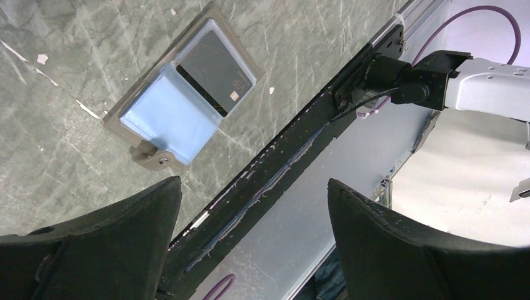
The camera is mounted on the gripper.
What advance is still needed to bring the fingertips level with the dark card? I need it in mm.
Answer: roughly 163 mm
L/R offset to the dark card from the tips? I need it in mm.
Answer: left: 53 mm
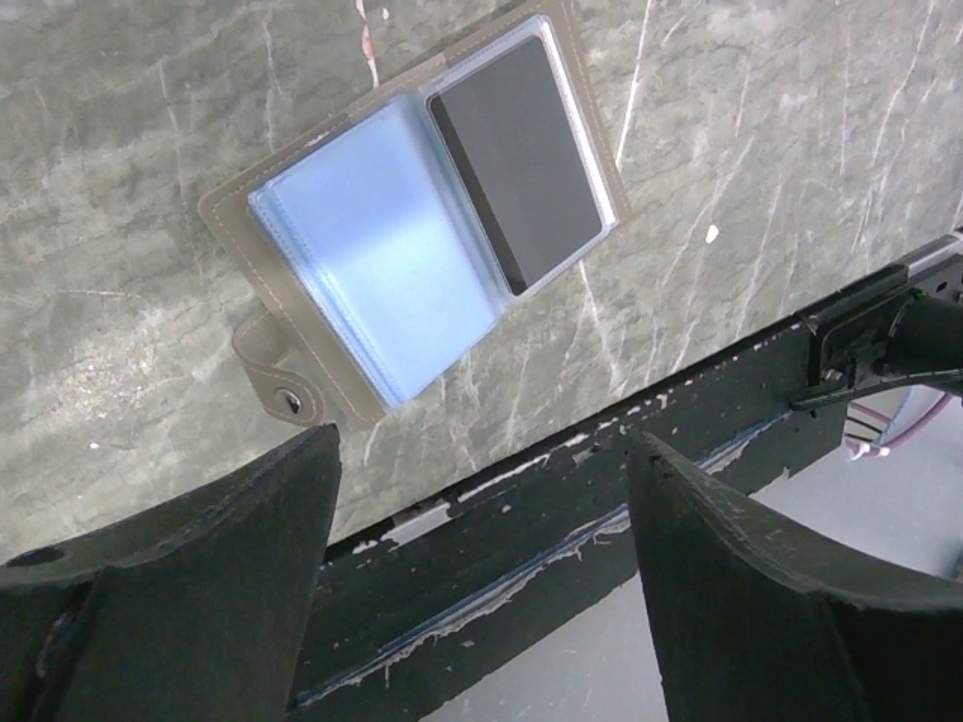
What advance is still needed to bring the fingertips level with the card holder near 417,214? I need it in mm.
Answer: roughly 109 mm
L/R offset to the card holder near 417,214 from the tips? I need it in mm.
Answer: left: 27 mm
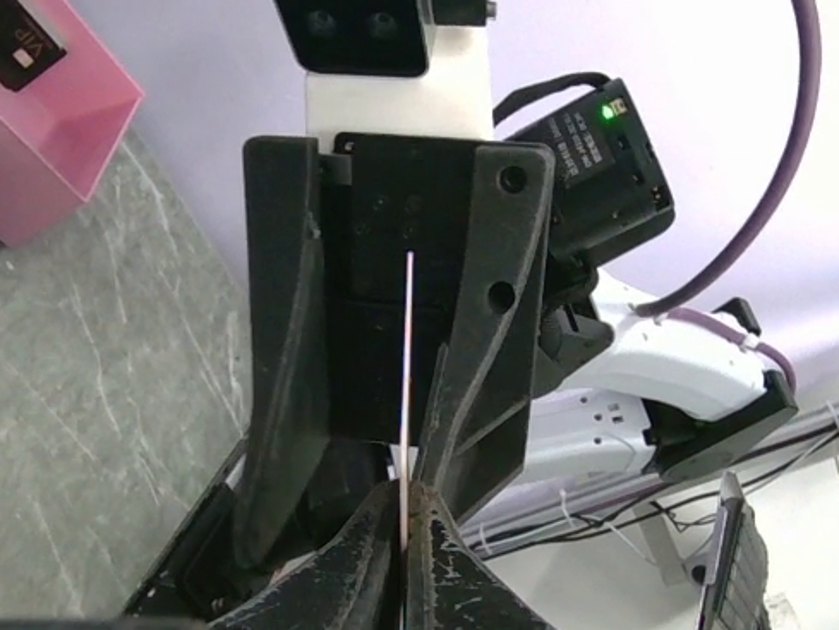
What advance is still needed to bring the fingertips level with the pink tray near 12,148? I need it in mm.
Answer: roughly 320 mm
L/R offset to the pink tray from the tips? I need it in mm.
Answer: left: 254 mm
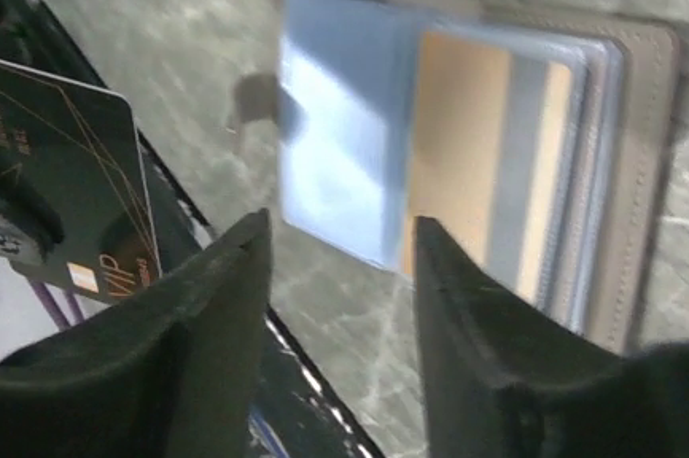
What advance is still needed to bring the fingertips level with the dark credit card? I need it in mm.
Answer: roughly 27 mm
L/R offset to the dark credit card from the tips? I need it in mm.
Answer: left: 71 mm
